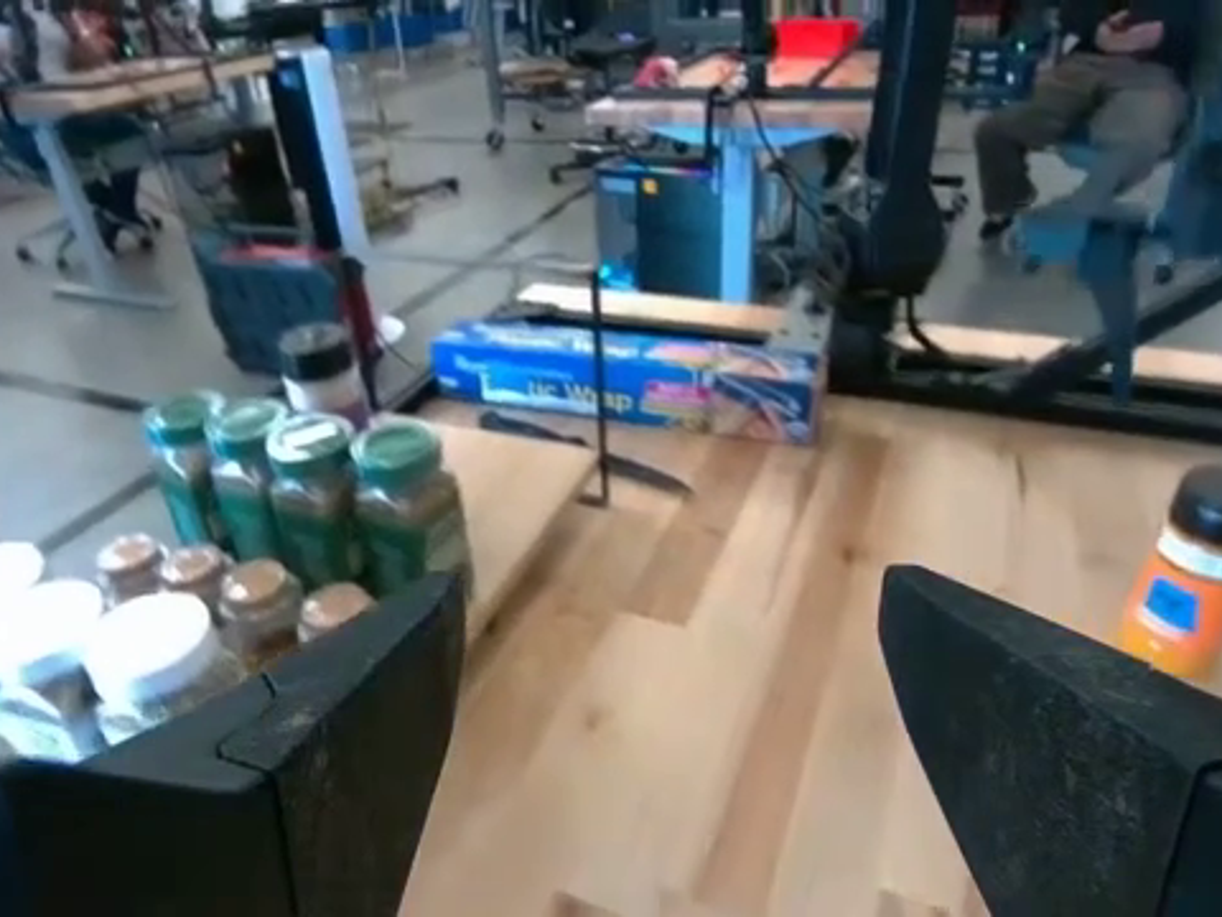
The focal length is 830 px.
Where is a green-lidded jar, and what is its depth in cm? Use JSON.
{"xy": [411, 505], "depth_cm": 41.0}
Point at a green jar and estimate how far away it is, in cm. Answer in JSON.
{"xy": [240, 424], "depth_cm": 44.0}
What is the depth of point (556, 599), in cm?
53.5
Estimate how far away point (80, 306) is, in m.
3.56
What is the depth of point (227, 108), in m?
3.94
